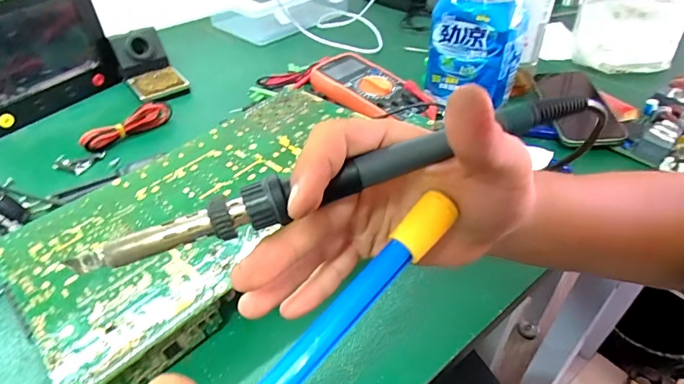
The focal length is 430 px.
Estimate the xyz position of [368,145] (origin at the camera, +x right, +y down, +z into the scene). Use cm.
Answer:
(1.2, -2.0, 19.2)

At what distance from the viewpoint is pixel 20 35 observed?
63.9 cm

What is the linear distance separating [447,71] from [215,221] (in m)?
0.425

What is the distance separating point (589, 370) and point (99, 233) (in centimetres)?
95.7

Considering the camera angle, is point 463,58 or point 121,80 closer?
point 463,58

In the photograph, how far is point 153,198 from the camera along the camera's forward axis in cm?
40.3

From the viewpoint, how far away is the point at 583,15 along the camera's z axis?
638 mm

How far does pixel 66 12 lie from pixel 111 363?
1.794 feet

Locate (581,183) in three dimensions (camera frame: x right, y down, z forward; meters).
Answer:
(0.149, -0.005, 0.270)

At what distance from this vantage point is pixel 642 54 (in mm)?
644

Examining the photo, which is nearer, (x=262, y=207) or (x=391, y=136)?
(x=262, y=207)

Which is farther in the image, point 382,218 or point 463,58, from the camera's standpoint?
point 463,58

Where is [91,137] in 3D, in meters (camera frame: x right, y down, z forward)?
(-0.303, -0.066, 0.526)

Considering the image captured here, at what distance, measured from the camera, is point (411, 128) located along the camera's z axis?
0.208 meters

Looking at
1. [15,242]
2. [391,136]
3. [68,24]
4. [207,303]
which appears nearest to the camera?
[391,136]

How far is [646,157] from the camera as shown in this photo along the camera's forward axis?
471 millimetres

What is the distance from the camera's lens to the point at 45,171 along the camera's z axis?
499 millimetres

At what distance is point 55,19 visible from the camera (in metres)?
0.620

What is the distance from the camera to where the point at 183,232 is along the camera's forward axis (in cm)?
17.8

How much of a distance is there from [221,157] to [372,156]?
289mm

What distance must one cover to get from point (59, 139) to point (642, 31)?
0.819m

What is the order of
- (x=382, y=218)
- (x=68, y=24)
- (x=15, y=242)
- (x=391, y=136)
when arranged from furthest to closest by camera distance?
(x=68, y=24) → (x=15, y=242) → (x=382, y=218) → (x=391, y=136)

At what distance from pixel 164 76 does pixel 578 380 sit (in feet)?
3.161
